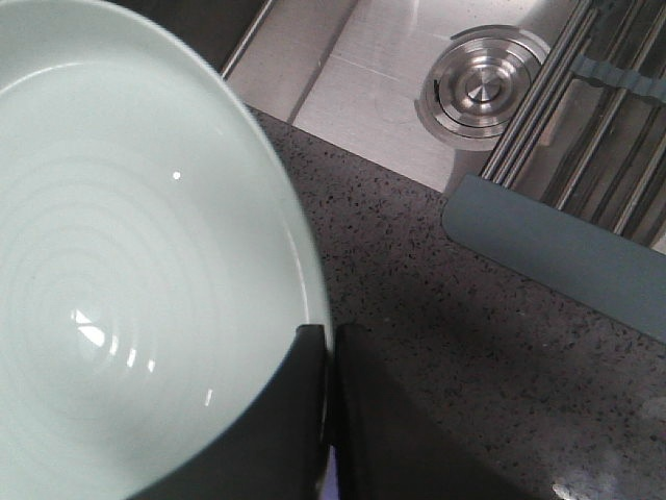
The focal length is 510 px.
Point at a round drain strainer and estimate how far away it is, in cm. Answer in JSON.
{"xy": [480, 80], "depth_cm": 48.6}
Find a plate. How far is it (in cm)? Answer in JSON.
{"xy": [160, 273], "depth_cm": 14.4}
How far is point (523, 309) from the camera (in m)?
0.232
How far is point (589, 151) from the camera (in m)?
0.320
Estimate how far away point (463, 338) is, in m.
0.238
